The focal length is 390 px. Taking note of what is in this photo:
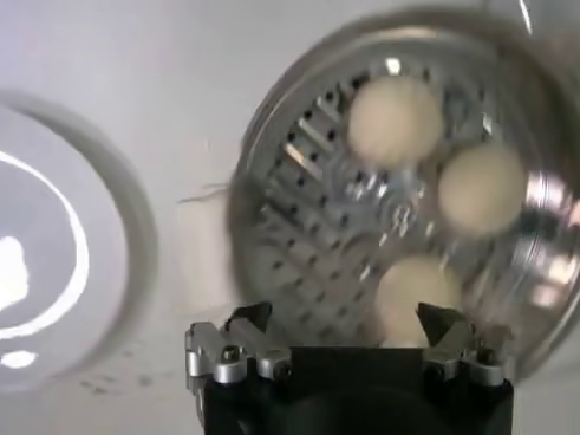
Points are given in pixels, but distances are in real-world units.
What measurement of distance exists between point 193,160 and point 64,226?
0.520 feet

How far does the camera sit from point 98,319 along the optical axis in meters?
0.468

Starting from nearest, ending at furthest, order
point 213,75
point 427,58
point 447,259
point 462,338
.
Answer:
point 462,338
point 427,58
point 447,259
point 213,75

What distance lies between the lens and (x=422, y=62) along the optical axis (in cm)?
31.5

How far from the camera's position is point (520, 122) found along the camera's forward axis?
335mm

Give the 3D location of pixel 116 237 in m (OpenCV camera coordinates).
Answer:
(-0.190, 0.022, 0.449)

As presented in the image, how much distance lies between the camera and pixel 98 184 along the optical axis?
438mm

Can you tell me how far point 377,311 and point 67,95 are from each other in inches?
15.56

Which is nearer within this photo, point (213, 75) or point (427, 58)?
point (427, 58)

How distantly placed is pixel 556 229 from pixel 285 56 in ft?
1.115

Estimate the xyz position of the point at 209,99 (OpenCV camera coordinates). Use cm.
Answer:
(-9.0, -13.3, 45.7)

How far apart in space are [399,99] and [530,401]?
1.743 feet

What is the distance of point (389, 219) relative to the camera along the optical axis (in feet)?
1.128

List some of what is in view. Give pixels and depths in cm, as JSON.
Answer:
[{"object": "steamer", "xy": [311, 201], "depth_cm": 33.7}, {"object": "buns", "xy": [397, 121], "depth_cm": 28.8}]

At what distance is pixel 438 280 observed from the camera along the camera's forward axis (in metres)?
0.318

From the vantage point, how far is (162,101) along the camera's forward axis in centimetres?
45.3

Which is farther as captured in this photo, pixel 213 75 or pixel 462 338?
pixel 213 75

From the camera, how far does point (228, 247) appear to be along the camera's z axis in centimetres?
28.3
